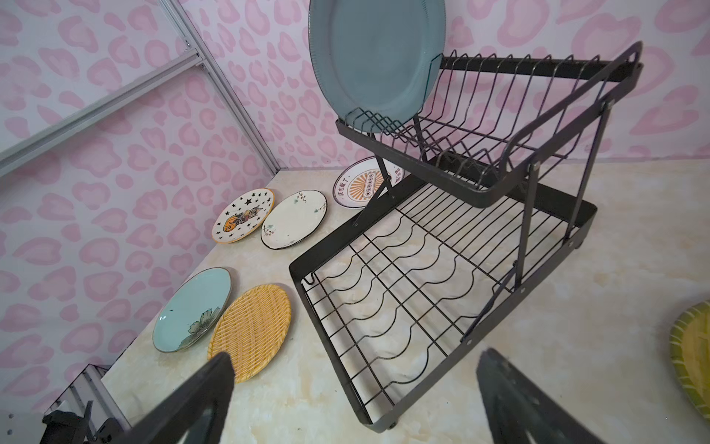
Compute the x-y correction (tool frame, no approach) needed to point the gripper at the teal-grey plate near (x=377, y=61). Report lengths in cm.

Right: 3.9 cm; up: 12.0 cm.

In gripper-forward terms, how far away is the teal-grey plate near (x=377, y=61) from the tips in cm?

35.1 cm.

